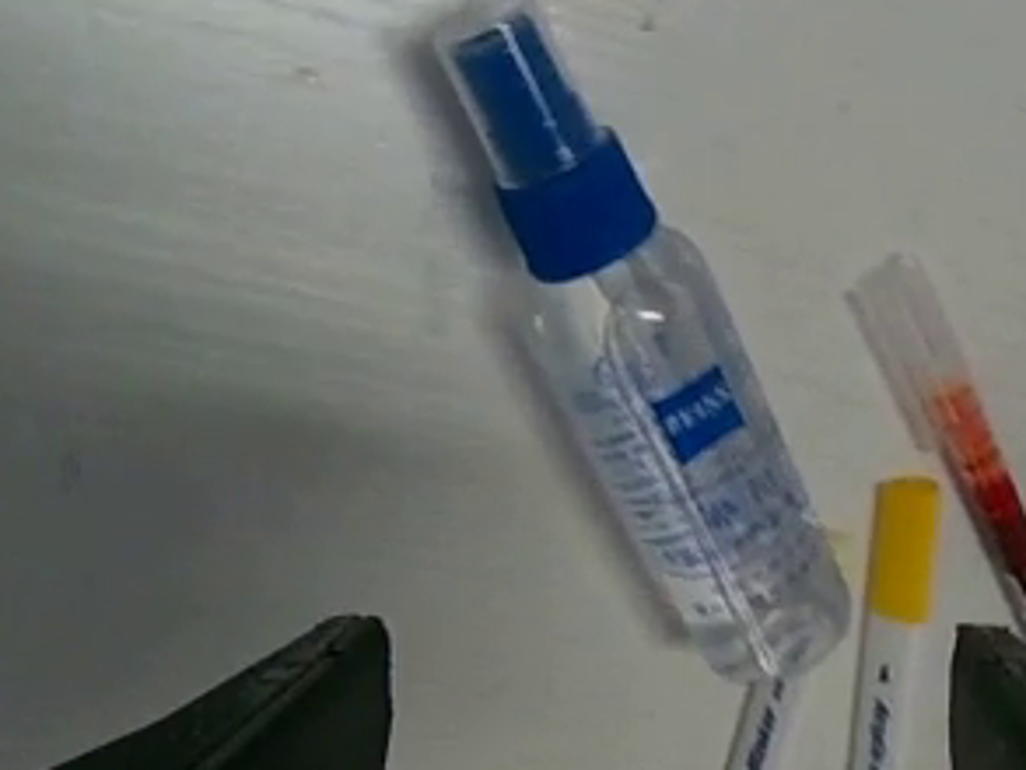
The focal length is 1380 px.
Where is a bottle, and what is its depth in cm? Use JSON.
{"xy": [625, 323], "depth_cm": 22.4}
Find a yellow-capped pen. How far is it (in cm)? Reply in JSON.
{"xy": [905, 516], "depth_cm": 29.3}
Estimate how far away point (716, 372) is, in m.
0.230
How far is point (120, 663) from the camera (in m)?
0.232
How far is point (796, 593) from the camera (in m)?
0.261
